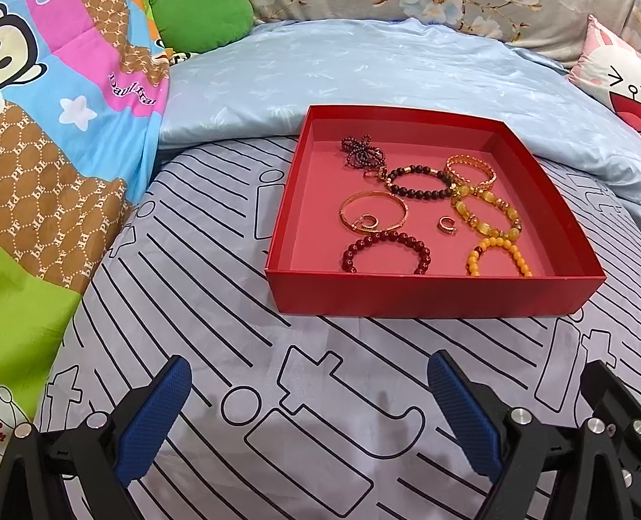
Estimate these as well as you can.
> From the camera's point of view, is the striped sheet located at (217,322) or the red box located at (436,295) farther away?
the striped sheet
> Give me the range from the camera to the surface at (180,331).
19.9 centimetres
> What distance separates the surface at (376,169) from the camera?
30.8 centimetres
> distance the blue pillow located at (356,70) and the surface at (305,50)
20.2 centimetres
